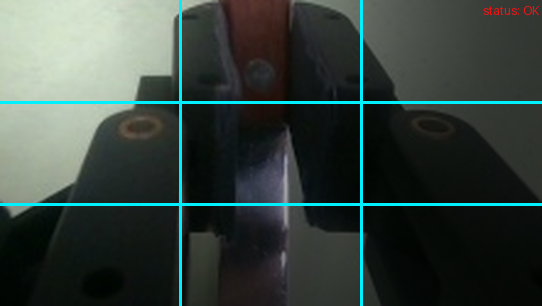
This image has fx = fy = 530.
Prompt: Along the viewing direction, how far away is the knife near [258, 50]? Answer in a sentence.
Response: The range from the camera to the knife near [258, 50] is 10.0cm.

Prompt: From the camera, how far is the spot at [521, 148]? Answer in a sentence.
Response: In this image, the depth of the spot at [521, 148] is roughly 13.9cm.

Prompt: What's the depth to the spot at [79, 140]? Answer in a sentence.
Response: The photo places the spot at [79, 140] at a depth of 12.0cm.

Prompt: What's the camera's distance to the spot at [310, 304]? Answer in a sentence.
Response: The spot at [310, 304] is at a depth of 13.1cm.

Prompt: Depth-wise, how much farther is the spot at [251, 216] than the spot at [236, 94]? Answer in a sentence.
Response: Subtracting the depth of the spot at [236, 94] from that of the spot at [251, 216] gives 2.3cm.

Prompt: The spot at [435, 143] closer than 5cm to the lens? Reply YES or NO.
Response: NO.

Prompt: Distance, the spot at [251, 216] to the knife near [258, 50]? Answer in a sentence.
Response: The knife near [258, 50] lies at a distance from the spot at [251, 216] of about 3.2cm.

